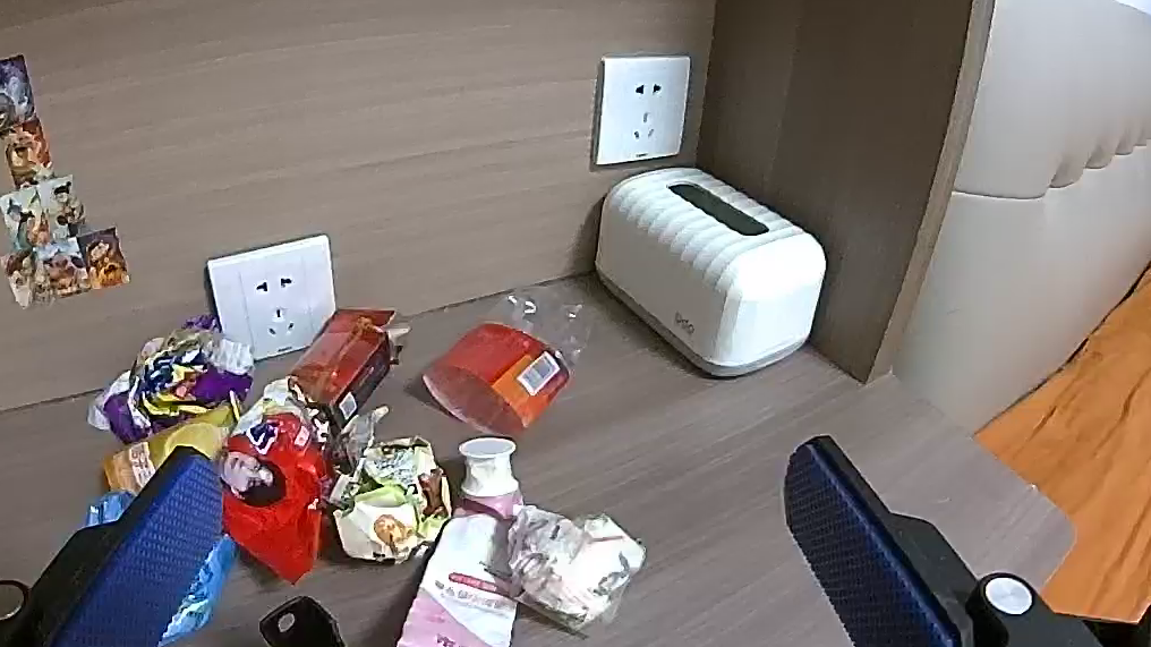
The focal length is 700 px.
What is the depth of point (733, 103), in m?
0.53
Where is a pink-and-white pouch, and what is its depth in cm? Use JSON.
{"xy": [465, 595], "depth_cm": 31.0}
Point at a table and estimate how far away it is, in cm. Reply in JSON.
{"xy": [731, 425], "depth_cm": 43.2}
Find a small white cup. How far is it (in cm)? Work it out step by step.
Location: (487, 470)
Edge pixels: (489, 514), (491, 437)
Size in the image = sqrt((491 - 489)^2 + (514 - 437)^2) = 77 px
Physical size ≈ 4.2 cm
Distance from the camera = focal length * physical size / size in the image = 700 * 4.2 / 77 = 38.2 cm
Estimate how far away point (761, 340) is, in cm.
45.8
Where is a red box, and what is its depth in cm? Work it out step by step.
Location: (346, 363)
Edge pixels: (320, 335), (380, 382)
Size in the image = sqrt((380 - 320)^2 + (382 - 335)^2) = 76 px
Physical size ≈ 5.0 cm
Distance from the camera = focal length * physical size / size in the image = 700 * 5.0 / 76 = 46.1 cm
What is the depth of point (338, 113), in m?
0.43
